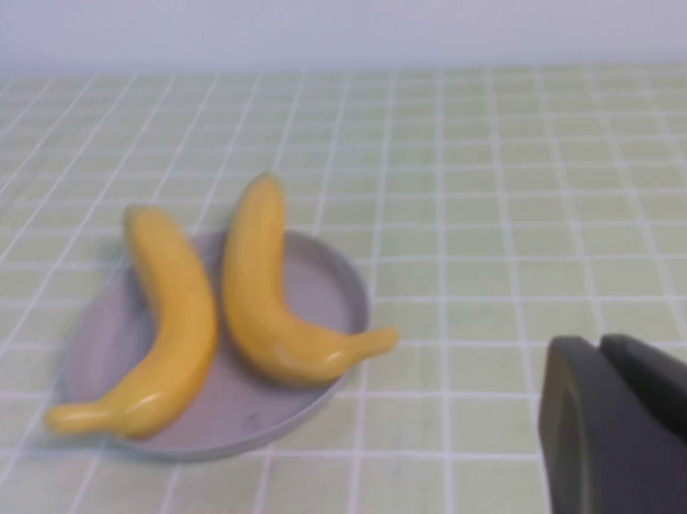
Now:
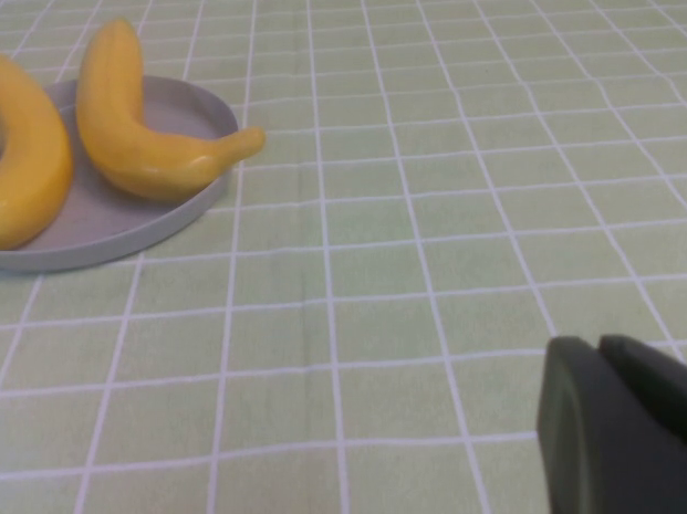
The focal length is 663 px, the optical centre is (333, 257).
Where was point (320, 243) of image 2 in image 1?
[442, 449]
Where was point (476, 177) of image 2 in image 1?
hidden
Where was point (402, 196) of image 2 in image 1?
[526, 395]
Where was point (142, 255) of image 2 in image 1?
[271, 446]
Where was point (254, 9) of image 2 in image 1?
[386, 136]
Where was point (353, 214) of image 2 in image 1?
[476, 415]
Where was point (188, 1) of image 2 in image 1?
[323, 123]
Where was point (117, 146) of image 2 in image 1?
[259, 333]
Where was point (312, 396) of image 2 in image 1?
out of view
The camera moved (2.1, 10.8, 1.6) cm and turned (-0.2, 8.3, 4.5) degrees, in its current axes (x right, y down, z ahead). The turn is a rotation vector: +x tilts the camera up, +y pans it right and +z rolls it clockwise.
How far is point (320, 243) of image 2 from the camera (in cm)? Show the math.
Same point in image 1: (442, 449)
Lens distortion: small
With the camera's turn undone = (442, 449) rotated by (0.2, -8.3, -4.5) degrees = (359, 438)
Shift in y = 438 - 243 = 195 px
Pixels from centre = 438 - 257 = 181 px
Depth = (focal length * move down - pixels from centre * move ahead) / shift = (663 * 10.8 - 181 * 1.6) / 195 = (7160.4 - 289.6) / 195 = 6870.8 / 195 = 35.2 cm
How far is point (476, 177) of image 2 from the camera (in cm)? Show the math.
Same point in image 1: hidden, so can't triangulate
Depth: about 39.7 cm
